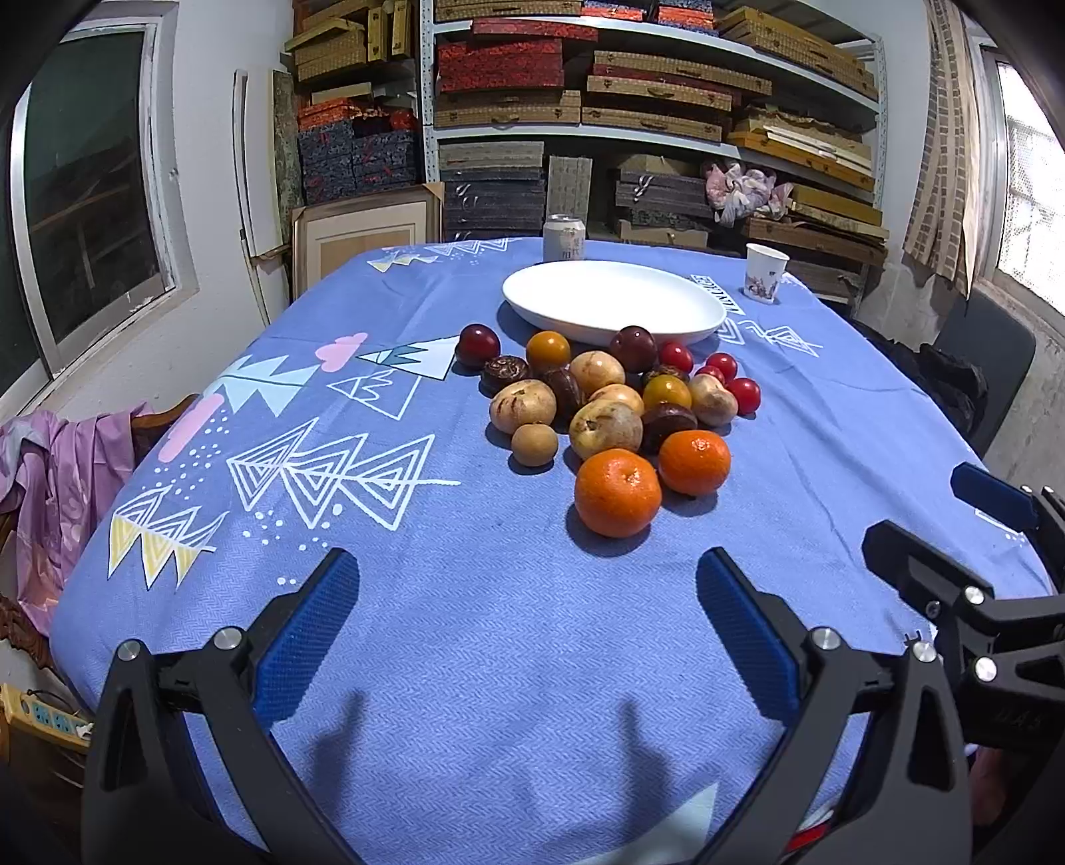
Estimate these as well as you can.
1. If the picture were rotated 90 degrees to the right, would the tan fruit at (526, 400) sit below or above the paper cup?
above
2. Does reaching the paper cup with the camera take a longer move than reaching the tan fruit at (526, 400)?
yes
3. Towing the tan fruit at (526, 400) and the paper cup away from the lens together, is the paper cup the trailing one?
no
4. Were the wrist camera rolled upside down about its lens axis, would the tan fruit at (526, 400) show up to the right or left of the paper cup?
right
5. If you crop this photo from the bottom edge upward, is the orange at (616, 494) the last of the two to be cut away, compared with the paper cup?
no
6. Suppose the image is a map with north at the bottom. Is the paper cup north of the tan fruit at (526, 400)?
no
